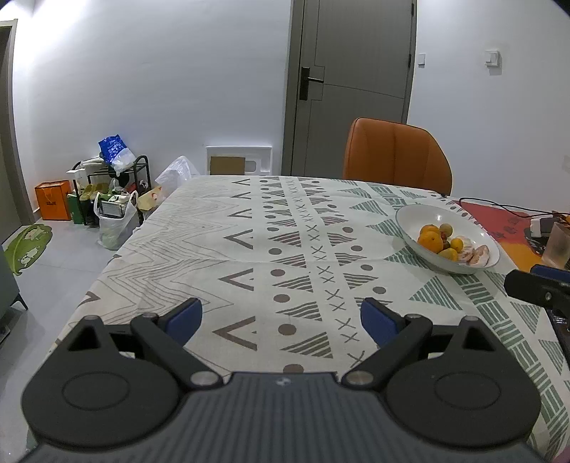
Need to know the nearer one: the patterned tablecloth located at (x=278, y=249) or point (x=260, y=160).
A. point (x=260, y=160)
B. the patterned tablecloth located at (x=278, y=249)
B
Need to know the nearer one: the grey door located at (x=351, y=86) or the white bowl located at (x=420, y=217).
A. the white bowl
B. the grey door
A
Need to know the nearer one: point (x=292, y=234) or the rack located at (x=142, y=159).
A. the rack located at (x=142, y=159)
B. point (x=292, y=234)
B
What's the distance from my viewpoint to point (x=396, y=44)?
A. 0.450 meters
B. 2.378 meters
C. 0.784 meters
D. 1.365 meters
D
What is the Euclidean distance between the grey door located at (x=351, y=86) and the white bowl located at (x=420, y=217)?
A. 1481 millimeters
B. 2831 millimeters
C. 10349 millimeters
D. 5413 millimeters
A
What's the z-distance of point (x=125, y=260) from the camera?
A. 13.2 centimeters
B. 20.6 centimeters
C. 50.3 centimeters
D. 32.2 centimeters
D
